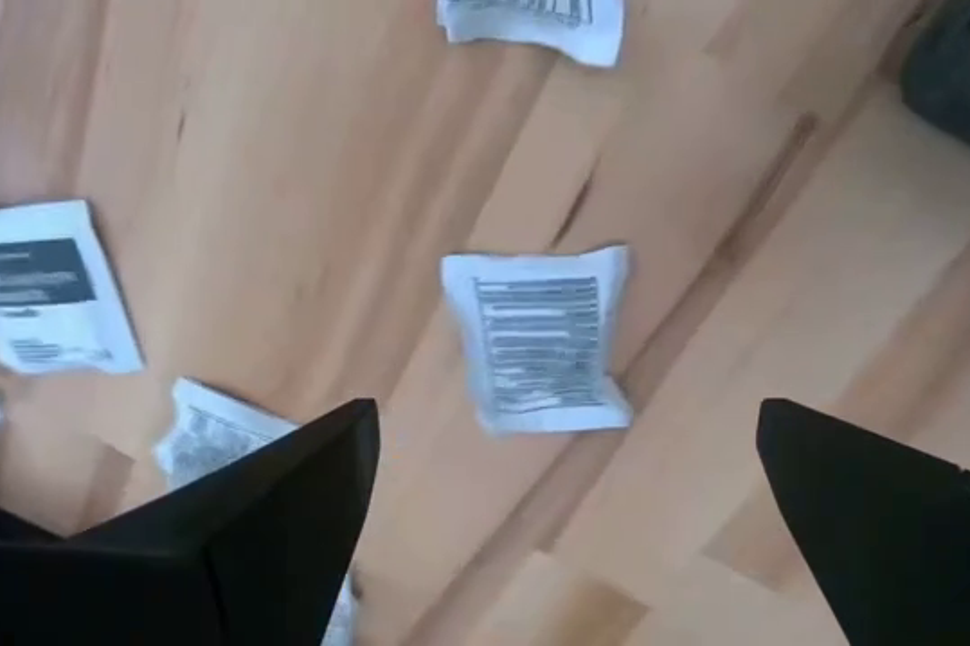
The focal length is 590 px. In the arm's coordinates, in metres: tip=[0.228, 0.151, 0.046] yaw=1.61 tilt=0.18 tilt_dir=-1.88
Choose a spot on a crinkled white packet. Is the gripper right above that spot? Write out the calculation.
Crinkled white packet: pixel (531, 303)
Spot straight below the gripper: (593, 339)
Error right in the image ≈ -0.017 m
Error up in the image ≈ 0.010 m
Image right, in the arm's axes = (cos(yaw), sin(yaw)) = (cos(1.61), sin(1.61)) = (-0.039, 0.999)
Image up, in the arm's axes = (-sin(yaw), cos(yaw)) = (-0.999, -0.039)
Move = error right × image right + error up × image up = -0.017 × (-0.039, 0.999) + 0.010 × (-0.999, -0.039) = (-0.009, -0.017) m
New position = tip + move = (0.228, 0.151) + (-0.009, -0.017) = (0.219, 0.134) m
Length of the move = √((-0.009)² + (-0.017)²) = 0.019 m
Lined up (within 0.02 m)? 0.019 < 0.02, so yes
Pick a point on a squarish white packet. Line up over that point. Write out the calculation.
Squarish white packet: pixel (573, 26)
Spot straight below the gripper: (593, 339)
Error right in the image ≈ -0.007 m
Error up in the image ≈ 0.078 m
Image right, in the arm's axes = (cos(yaw), sin(yaw)) = (cos(1.61), sin(1.61)) = (-0.039, 0.999)
Image up, in the arm's axes = (-sin(yaw), cos(yaw)) = (-0.999, -0.039)
Move = error right × image right + error up × image up = -0.007 × (-0.039, 0.999) + 0.078 × (-0.999, -0.039) = (-0.078, -0.010) m
New position = tip + move = (0.228, 0.151) + (-0.078, -0.010) = (0.150, 0.141) m
Length of the move = √((-0.078)² + (-0.010)²) = 0.079 m
Lined up already (within 0.02 m)? 0.079 ≥ 0.02, so no
